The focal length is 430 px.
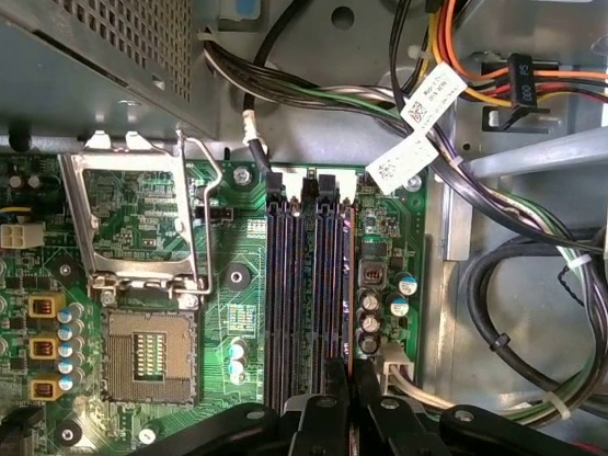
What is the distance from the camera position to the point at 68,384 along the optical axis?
0.19 metres

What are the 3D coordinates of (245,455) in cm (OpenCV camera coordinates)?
(-1.3, 5.2, 9.7)

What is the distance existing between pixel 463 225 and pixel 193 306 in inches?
4.90

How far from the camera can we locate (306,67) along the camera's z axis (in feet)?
0.63

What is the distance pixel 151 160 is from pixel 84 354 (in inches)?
3.76

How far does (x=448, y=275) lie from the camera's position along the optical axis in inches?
7.75

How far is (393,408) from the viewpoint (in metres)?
0.12

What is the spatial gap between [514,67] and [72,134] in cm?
17.8

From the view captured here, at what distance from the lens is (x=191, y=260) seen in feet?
0.58

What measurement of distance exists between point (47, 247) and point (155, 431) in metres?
0.09

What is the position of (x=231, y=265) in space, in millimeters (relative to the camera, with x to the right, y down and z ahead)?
(-31, 16, 189)

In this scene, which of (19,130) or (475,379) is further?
(475,379)

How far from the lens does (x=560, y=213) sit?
19.2cm

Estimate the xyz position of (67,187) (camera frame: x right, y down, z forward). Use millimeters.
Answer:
(-90, -15, 167)

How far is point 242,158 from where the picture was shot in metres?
0.20

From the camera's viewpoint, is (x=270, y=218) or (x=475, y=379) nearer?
(x=270, y=218)

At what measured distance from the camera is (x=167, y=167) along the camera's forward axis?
6.50 inches

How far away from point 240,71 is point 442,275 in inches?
4.88

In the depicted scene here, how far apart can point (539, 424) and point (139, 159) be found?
16.6 centimetres

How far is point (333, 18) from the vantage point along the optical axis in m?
0.19
